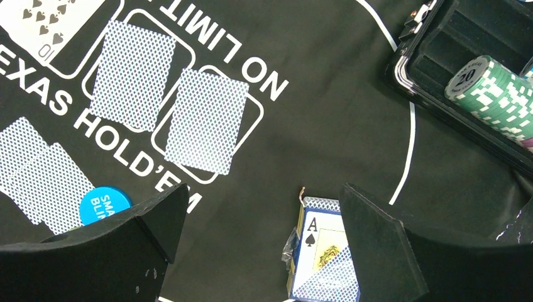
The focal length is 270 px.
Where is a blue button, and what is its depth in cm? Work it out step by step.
Pixel: (106, 201)
Endpoints: (79, 211), (125, 193)
Span in the image = sqrt((125 - 79)**2 + (211 - 193)**2) = 49 px
Real span ~ 4.7 cm
Distance from the camera = focal length * real span / span in the image = 270 * 4.7 / 49 = 25.9 cm
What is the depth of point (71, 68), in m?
0.246
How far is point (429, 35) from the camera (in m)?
0.203
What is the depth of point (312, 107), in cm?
25.1
